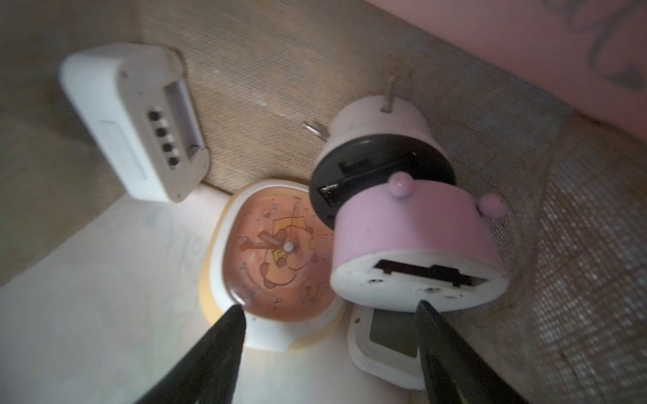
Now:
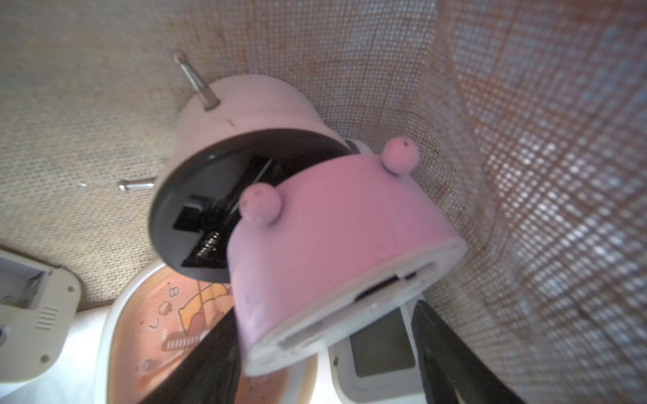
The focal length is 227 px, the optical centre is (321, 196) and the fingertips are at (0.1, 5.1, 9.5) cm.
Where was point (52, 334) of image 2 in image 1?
[190, 183]
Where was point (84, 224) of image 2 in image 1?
[243, 130]
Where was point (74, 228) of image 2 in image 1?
[236, 128]
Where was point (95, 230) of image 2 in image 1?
[244, 137]
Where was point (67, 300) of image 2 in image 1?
[200, 171]
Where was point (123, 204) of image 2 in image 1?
[271, 131]
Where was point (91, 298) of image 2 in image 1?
[208, 178]
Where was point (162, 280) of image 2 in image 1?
[271, 195]
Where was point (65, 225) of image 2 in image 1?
[234, 123]
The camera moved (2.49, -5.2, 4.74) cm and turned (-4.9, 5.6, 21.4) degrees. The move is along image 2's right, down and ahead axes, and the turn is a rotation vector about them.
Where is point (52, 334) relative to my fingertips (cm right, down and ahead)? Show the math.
Same point in image 1: (190, 183)
Lens distortion: small, but non-square pixels can throw off triangulation
Depth by eye ≈ 12.2 cm
Right of the camera ≈ -14.5 cm
Down from the camera ≈ 6.9 cm
From the fingertips = (right, down, depth) - fingertips = (-14.5, 6.9, 12.2) - (0.1, 5.1, 9.5) = (-14.6, 1.8, 2.7) cm
Between the fingers? no
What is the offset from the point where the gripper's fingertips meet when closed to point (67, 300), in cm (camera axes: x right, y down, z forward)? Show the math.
Same point in image 1: (200, 171)
Lens distortion: small, but non-square pixels can throw off triangulation
Depth by eye ≈ 13.2 cm
Right of the camera ≈ -14.9 cm
Down from the camera ≈ 5.7 cm
From the fingertips = (right, down, depth) - fingertips = (-14.9, 5.7, 13.2) - (0.1, 5.1, 9.5) = (-15.0, 0.6, 3.7) cm
Between the fingers? no
